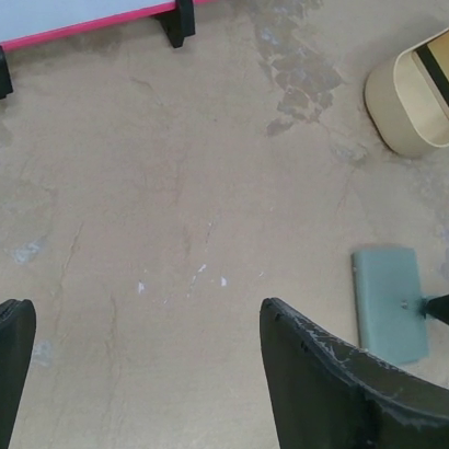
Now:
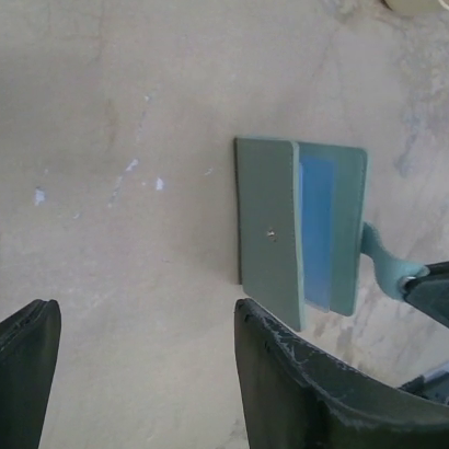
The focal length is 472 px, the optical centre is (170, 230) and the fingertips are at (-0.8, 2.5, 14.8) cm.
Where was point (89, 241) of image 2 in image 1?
[175, 319]
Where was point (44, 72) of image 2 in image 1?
[143, 211]
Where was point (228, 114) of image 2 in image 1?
[271, 234]
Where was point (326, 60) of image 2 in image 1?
[348, 193]
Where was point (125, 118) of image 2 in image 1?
[196, 237]
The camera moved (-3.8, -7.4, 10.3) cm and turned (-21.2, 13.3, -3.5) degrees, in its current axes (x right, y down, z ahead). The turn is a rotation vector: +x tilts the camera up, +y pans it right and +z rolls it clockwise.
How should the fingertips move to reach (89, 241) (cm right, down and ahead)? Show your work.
Same point in image 1: (175, 319)
Lens distortion: small
Corrected for the turn = (175, 319) rotated by (21.2, -13.3, 3.5) degrees = (62, 138)
Shift in y = 138 - 241 = -103 px
Pixels from centre = 138 - 230 = -92 px
Depth = (focal length · move down - pixels from centre · move ahead) / shift = (472 · (-7.4) - (-92) · 10.3) / (-103) = (-3492.8 - (-947.6)) / (-103) = -2545.2 / (-103) = 24.7 cm
Right of the camera = (x - centre x) · depth / focal length = (89 - 170) · 24.7 / 472 = -4.2 cm
Down from the camera = (y - centre y) · depth / focal length = (241 - 230) · 24.7 / 472 = 0.6 cm
Offset = (right, down, depth) - fingertips = (-4.2, 0.6, 24.7) - (-0.8, 2.5, 14.8) = (-3.4, -1.9, 9.9) cm
Between the fingers? no
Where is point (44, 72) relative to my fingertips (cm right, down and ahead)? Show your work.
Same point in image 1: (143, 211)
Lens distortion: small
Corrected for the turn = (143, 211) rotated by (21.2, -13.3, 3.5) degrees = (28, 13)
Shift in y = 13 - 72 = -59 px
Pixels from centre = 13 - 230 = -217 px
Depth = (focal length · move down - pixels from centre · move ahead) / shift = (472 · (-7.4) - (-217) · 10.3) / (-59) = (-3492.8 - (-2235.1)) / (-59) = -1257.7 / (-59) = 21.3 cm
Right of the camera = (x - centre x) · depth / focal length = (44 - 170) · 21.3 / 472 = -5.7 cm
Down from the camera = (y - centre y) · depth / focal length = (72 - 230) · 21.3 / 472 = -7.1 cm
Offset = (right, down, depth) - fingertips = (-5.7, -7.1, 21.3) - (-0.8, 2.5, 14.8) = (-4.9, -9.6, 6.5) cm
Between the fingers? no
